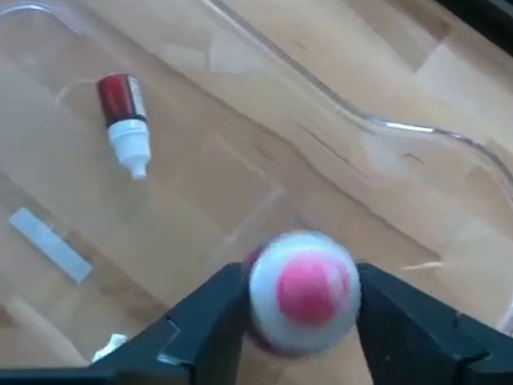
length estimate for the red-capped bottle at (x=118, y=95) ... 5.1 centimetres.
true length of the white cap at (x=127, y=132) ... 2.6 centimetres.
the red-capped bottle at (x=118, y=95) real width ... 1.8 centimetres.
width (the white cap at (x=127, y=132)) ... 1.6 centimetres.
